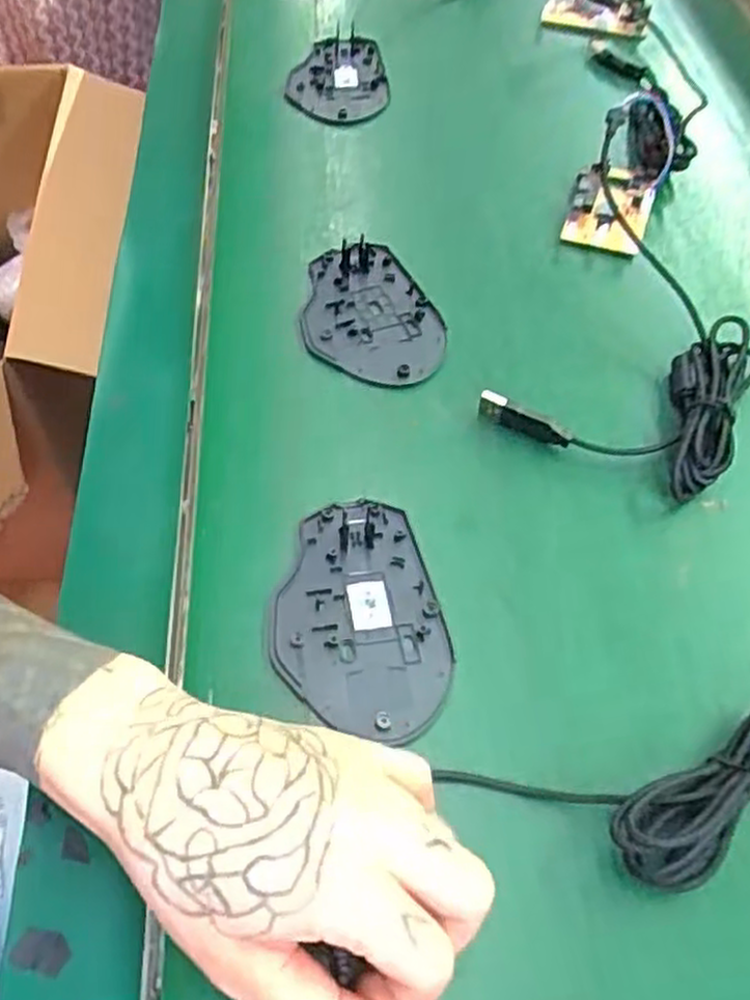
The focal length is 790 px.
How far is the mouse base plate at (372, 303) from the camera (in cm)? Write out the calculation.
Edges: (363, 235), (363, 382)
True span ≈ 8.3 cm
Span in pixels = 382 − 235 = 147 px
Distance from the camera = focal length × true span ÷ span in pixels = 790 × 8.3 ÷ 147 = 44.6 cm
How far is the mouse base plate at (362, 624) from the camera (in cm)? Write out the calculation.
Edges: (362, 500), (362, 738)
True span ≈ 10.3 cm
Span in pixels = 738 − 500 = 238 px
Distance from the camera = focal length × true span ÷ span in pixels = 790 × 10.3 ÷ 238 = 34.2 cm
